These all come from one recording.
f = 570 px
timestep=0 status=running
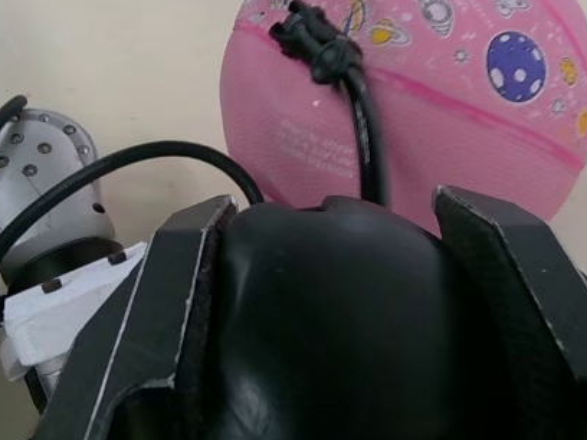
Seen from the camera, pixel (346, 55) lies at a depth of 0.19 m.
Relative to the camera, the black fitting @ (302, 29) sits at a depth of 0.20 m.
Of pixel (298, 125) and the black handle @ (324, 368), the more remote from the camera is pixel (298, 125).
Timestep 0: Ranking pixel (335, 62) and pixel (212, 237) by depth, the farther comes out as pixel (335, 62).
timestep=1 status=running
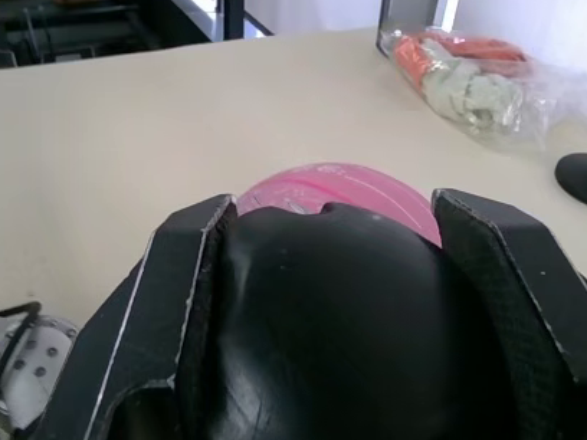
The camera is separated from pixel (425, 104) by 0.76 m.
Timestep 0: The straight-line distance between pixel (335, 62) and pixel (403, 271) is 0.13 m.
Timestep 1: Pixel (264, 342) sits 0.07 m from the camera.
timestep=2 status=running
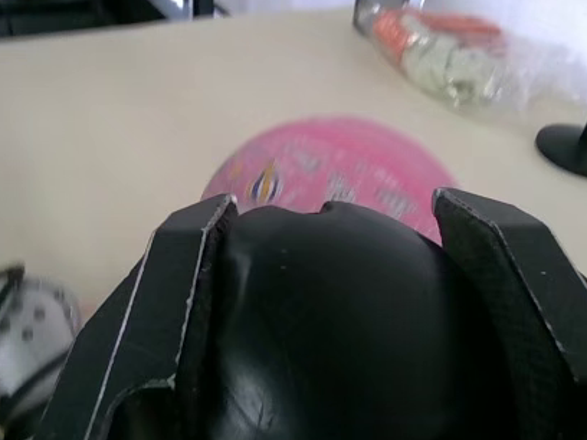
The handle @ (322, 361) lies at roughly 0.07 m from the camera.
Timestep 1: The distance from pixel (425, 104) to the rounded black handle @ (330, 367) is 0.74 m.
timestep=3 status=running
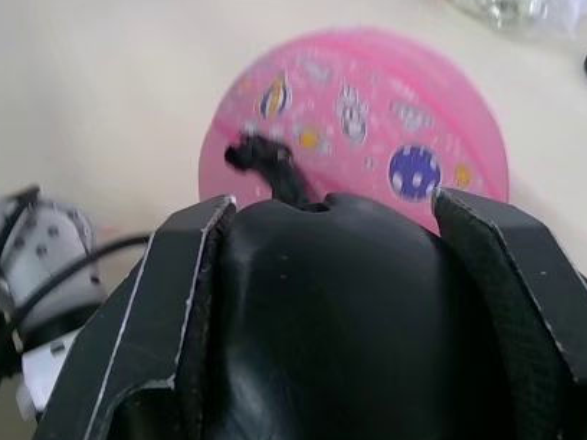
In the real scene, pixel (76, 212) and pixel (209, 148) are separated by 0.08 m, point to point.
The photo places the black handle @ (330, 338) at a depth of 0.07 m.
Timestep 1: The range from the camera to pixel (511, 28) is 0.93 m.
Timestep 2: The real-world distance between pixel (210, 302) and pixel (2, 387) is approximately 0.26 m.
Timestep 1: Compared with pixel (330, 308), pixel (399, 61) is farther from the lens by 0.72 m.
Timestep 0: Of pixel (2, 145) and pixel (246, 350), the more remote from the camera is pixel (2, 145).
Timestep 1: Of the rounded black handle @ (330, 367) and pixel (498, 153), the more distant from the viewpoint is pixel (498, 153).
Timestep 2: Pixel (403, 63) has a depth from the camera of 0.73 m.
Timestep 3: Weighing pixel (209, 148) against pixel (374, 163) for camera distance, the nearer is pixel (374, 163).
